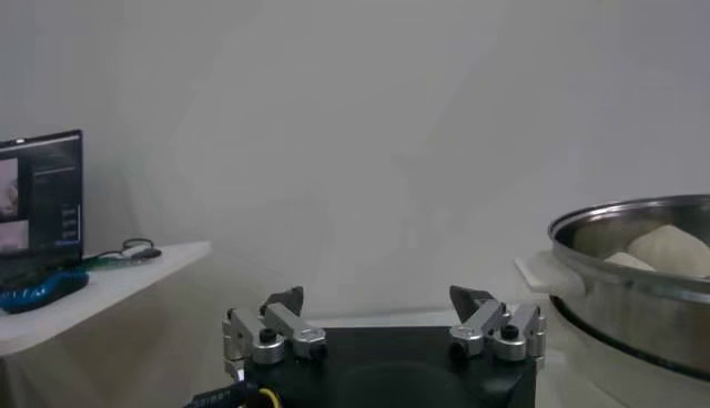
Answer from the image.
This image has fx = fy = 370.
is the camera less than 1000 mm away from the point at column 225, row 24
yes
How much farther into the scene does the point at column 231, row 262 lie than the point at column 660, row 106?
around 184 mm
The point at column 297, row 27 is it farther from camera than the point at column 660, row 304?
yes
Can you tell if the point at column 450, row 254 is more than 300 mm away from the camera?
yes
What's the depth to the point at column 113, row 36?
around 764 mm
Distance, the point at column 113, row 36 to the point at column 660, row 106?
around 1060 mm
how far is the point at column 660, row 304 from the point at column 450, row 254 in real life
around 463 mm
